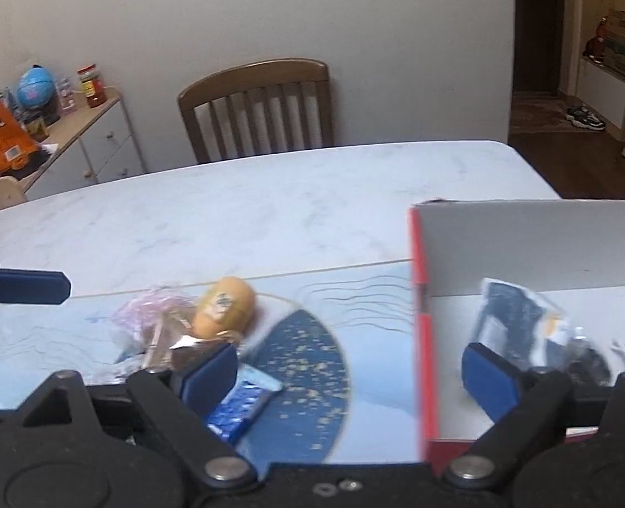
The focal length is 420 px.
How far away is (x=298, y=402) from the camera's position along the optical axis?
33.7 cm

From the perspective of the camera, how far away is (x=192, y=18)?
1073mm

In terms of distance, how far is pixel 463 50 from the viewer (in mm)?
1124

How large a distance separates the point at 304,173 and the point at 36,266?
46.0 centimetres

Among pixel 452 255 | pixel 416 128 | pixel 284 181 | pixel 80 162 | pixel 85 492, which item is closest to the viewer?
pixel 85 492

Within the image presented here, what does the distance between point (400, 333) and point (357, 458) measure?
12.9 centimetres

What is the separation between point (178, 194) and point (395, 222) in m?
0.354

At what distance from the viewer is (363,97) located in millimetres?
1239

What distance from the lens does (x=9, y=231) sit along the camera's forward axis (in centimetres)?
67.8

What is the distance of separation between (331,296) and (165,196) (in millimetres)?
367

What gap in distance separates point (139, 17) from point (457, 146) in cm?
104.3

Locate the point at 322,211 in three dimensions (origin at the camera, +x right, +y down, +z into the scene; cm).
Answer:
(1.3, -5.6, 54.5)

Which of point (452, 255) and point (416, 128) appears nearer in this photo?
point (452, 255)

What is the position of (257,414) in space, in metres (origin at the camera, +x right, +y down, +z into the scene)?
(-0.049, 0.135, 0.332)

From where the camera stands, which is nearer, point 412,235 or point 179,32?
point 412,235

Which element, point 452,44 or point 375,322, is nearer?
point 375,322

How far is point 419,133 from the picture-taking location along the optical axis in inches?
51.82

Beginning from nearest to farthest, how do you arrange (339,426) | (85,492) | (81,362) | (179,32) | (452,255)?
(85,492)
(339,426)
(452,255)
(81,362)
(179,32)

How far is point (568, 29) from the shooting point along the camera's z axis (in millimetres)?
2254

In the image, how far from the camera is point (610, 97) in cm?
204.5

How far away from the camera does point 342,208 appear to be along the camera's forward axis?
0.545m

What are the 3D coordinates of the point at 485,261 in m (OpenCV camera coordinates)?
(0.159, 0.007, 0.362)

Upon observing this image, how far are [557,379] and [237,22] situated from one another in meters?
1.268
